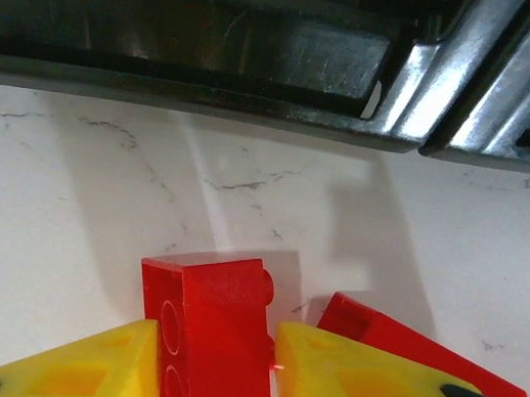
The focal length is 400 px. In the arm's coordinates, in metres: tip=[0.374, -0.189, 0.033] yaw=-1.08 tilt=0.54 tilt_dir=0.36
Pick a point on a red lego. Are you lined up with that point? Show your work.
Red lego: at (211, 311)
Where the gripper would land: (218, 342)
Offset right in the picture ≈ -0.002 m
Offset up in the picture ≈ 0.009 m
Picture right, in the arm's axes = (cos(yaw), sin(yaw)) = (cos(-1.08), sin(-1.08)) = (0.471, -0.882)
Picture up, in the arm's axes = (-sin(yaw), cos(yaw)) = (0.882, 0.471)
Move = offset right * picture right + offset up * picture up = -0.002 * (0.471, -0.882) + 0.009 * (0.882, 0.471) = (0.007, 0.006) m
Goal = tip + move = (0.374, -0.189) + (0.007, 0.006) = (0.381, -0.183) m
Length of the move = sqrt(0.007^2 + 0.006^2) = 0.009 m
Lined up (within 0.02 m)? 0.009 < 0.02, so yes
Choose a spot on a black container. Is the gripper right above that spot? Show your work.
Black container: at (196, 45)
Where the gripper would land: (218, 342)
Offset right in the picture ≈ -0.005 m
Offset up in the picture ≈ 0.064 m
Picture right, in the arm's axes = (cos(yaw), sin(yaw)) = (cos(-1.08), sin(-1.08)) = (0.471, -0.882)
Picture up, in the arm's axes = (-sin(yaw), cos(yaw)) = (0.882, 0.471)
Move = offset right * picture right + offset up * picture up = -0.005 * (0.471, -0.882) + 0.064 * (0.882, 0.471) = (0.054, 0.035) m
Goal = tip + move = (0.374, -0.189) + (0.054, 0.035) = (0.428, -0.154) m
Length of the move = sqrt(0.054^2 + 0.035^2) = 0.064 m
Lined up (within 0.02 m)? 0.064 >= 0.02, so no
